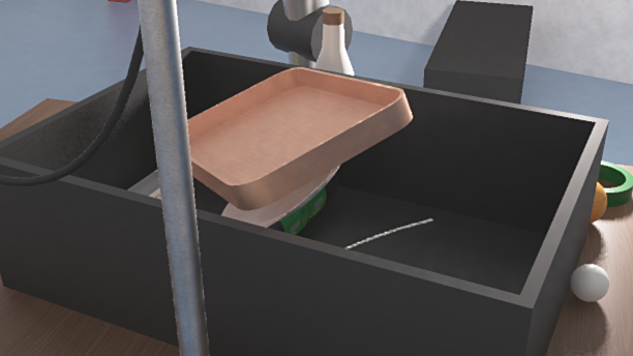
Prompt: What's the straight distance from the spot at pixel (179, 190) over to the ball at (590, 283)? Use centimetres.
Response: ~50.5 centimetres

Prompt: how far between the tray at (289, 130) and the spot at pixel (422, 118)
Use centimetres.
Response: About 21.3 centimetres apart.

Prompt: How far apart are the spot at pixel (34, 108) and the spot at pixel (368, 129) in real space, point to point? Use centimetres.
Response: Straight line: 83.5 centimetres.

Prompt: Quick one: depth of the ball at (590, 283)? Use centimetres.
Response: Roughly 85.5 centimetres.

